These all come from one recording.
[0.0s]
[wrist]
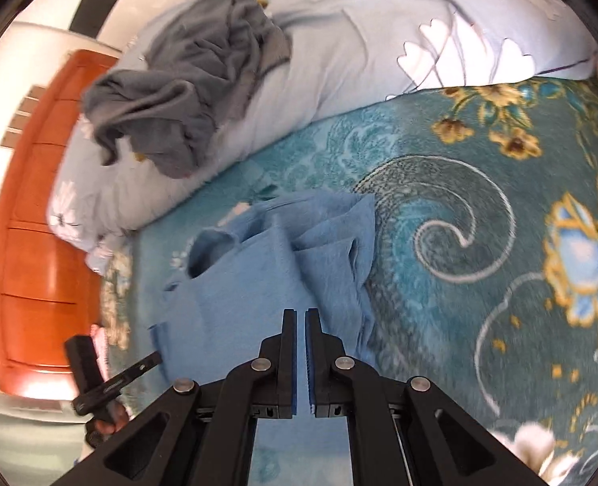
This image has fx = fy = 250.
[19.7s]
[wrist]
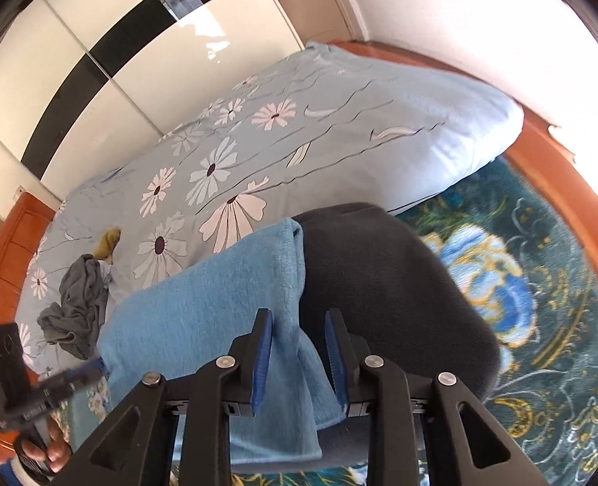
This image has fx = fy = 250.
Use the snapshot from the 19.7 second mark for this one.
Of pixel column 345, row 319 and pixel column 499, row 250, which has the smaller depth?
Pixel column 345, row 319

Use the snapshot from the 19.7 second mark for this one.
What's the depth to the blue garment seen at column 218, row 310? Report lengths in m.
0.154 m

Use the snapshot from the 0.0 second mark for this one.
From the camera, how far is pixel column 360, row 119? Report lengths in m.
0.193 m

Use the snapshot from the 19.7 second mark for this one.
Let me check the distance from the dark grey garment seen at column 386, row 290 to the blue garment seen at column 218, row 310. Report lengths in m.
0.110 m

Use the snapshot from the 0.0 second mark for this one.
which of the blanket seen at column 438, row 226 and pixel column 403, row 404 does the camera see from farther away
The blanket seen at column 438, row 226

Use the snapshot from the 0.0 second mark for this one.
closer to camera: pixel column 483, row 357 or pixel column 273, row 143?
Pixel column 483, row 357

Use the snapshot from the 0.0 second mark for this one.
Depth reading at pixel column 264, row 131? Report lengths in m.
0.230 m

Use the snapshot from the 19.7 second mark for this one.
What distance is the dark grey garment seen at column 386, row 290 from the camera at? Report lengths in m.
0.146 m

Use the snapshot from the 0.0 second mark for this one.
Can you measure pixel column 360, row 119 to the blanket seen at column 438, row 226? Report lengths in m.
0.115 m

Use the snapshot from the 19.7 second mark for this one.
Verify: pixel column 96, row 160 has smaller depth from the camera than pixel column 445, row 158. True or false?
False

